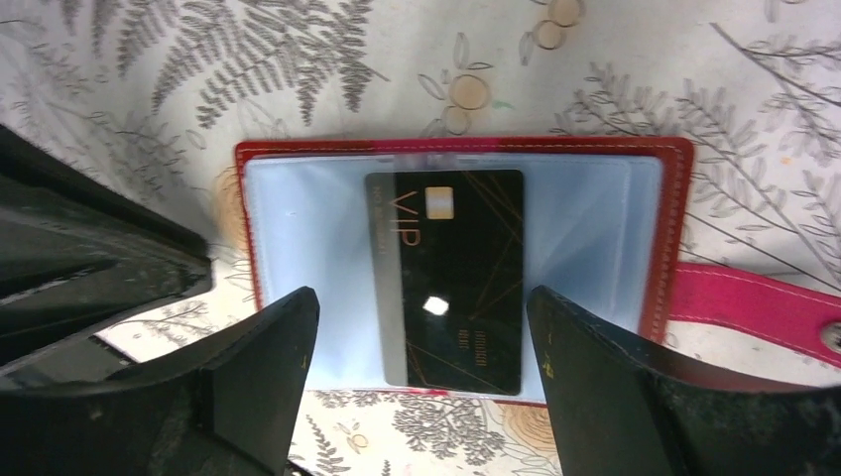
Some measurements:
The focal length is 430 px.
Prompt: Measure the sideways offset of the dark VIP credit card seen at (445, 215) from the jaws. Give it in millimeters. Use a full sentence.
Response: The arm's lateral step to align the jaws with the dark VIP credit card seen at (445, 215) is 8 millimetres right.

Prompt: Looking at this photo, what's the depth of the dark VIP credit card seen at (445, 215), in millimeters? Use a full sentence.
Response: The dark VIP credit card seen at (445, 215) appears at a camera distance of 146 millimetres.

